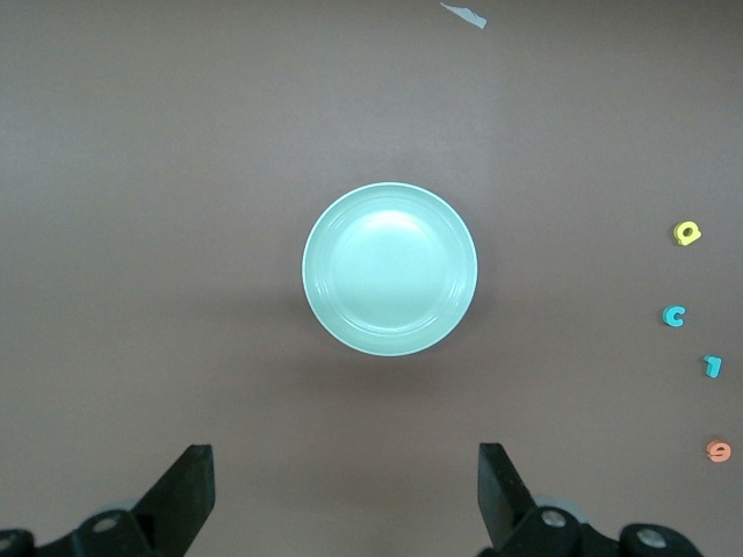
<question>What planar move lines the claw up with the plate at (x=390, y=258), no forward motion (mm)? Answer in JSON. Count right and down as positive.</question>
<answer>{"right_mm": 28, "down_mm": -60}</answer>
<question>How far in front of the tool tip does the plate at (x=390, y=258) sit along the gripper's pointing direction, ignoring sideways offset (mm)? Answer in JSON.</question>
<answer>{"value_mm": 369}</answer>
